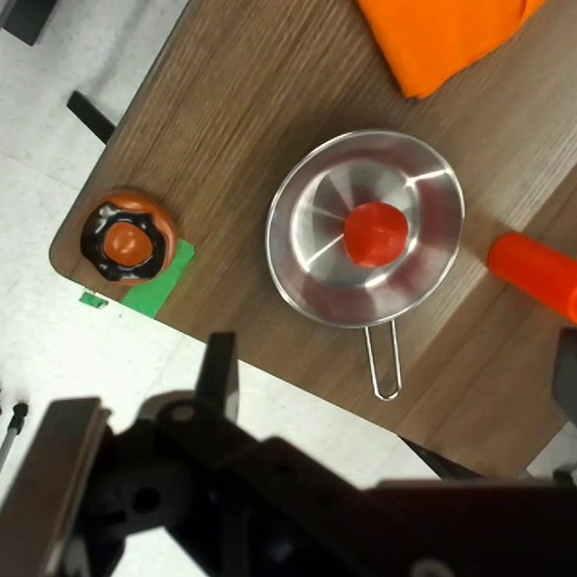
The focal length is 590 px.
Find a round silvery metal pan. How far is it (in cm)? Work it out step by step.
Pixel: (296, 215)
Edge pixels: (323, 324), (404, 134)
Size in pixels = √((404 - 323)² + (324 - 134)²) = 207 px
True size ≈ 13.8 cm
Depth = focal length · true size / size in pixels = 590 · 13.8 / 207 = 39.3 cm
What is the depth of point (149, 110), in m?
0.35
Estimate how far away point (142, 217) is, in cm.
34.9
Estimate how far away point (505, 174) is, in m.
0.42
